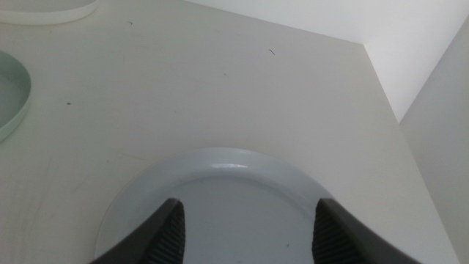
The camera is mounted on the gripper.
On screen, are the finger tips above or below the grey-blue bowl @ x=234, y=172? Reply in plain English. In the picture, the finger tips are below the grey-blue bowl @ x=234, y=172.
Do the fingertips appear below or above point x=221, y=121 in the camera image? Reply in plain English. The fingertips appear below point x=221, y=121 in the camera image.
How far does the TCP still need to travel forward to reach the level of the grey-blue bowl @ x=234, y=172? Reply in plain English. Looking down the gripper's axis, the fingertips are behind the grey-blue bowl @ x=234, y=172 by 16.1 centimetres.
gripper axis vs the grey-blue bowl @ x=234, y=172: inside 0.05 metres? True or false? false
